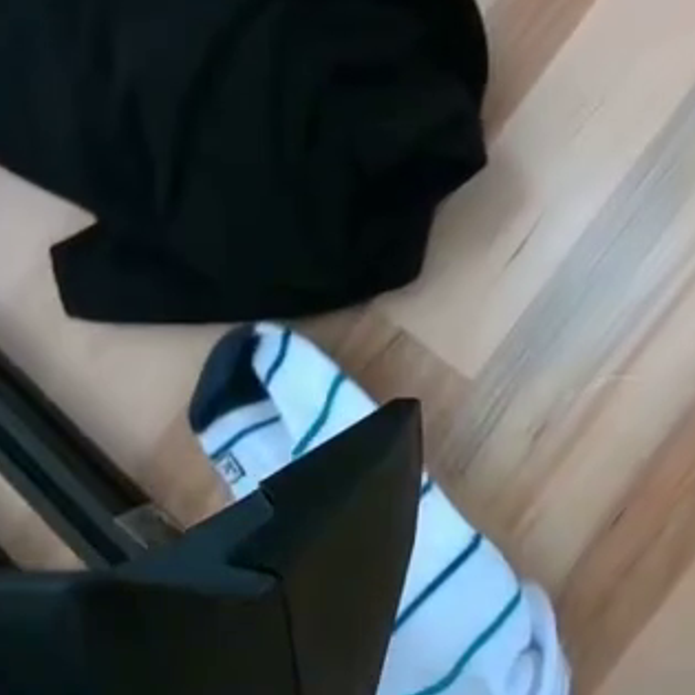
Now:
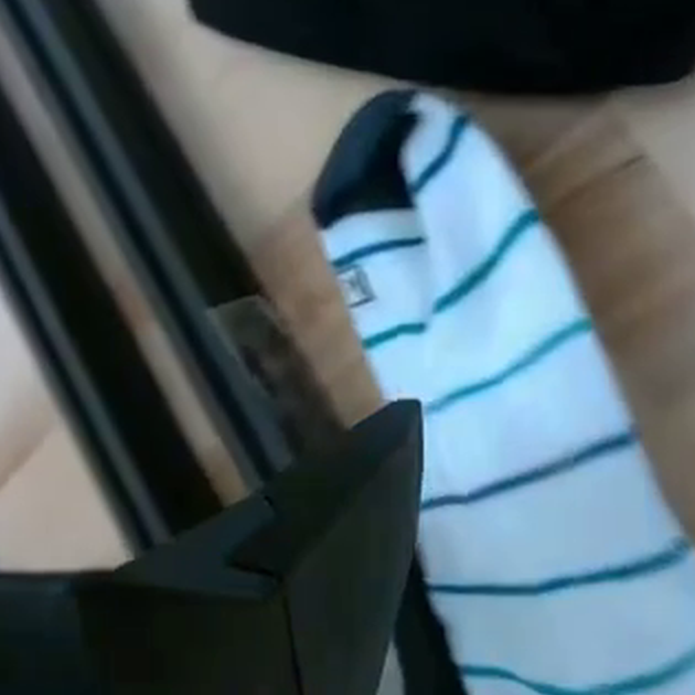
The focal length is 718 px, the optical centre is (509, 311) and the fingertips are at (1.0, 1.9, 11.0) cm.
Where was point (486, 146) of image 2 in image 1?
[306, 343]
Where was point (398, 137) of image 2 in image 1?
[249, 352]
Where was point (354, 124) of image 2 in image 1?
[215, 352]
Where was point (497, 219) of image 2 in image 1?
[322, 385]
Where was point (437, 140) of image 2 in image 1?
[274, 348]
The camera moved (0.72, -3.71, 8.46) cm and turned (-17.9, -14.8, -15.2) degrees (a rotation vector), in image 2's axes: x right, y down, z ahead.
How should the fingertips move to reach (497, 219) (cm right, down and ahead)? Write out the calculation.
In image 1: (322, 385)
Lens distortion: small
Without the rotation = (322, 385) rotated by (17.9, 14.8, 15.2) degrees = (526, 134)
Disparity in y = 134 - 219 = -85 px
Pixels from centre = 134 - 311 = -177 px
Depth = (focal length * move down - pixels from centre * move ahead) / disparity = (718 * (-3.71) - (-177) * 8.46) / (-85) = (-2663.78 - (-1497.42)) / (-85) = -1166.36 / (-85) = 13.7 cm
Right of the camera = (x - centre x) * depth / focal length = (497 - 509) * 13.7 / 718 = -0.2 cm
Down from the camera = (y - centre y) * depth / focal length = (219 - 311) * 13.7 / 718 = -1.8 cm
Offset = (right, down, depth) - fingertips = (-0.2, -1.8, 13.7) - (1.0, 1.9, 11.0) = (-1.2, -3.7, 2.7) cm
Between the fingers? no
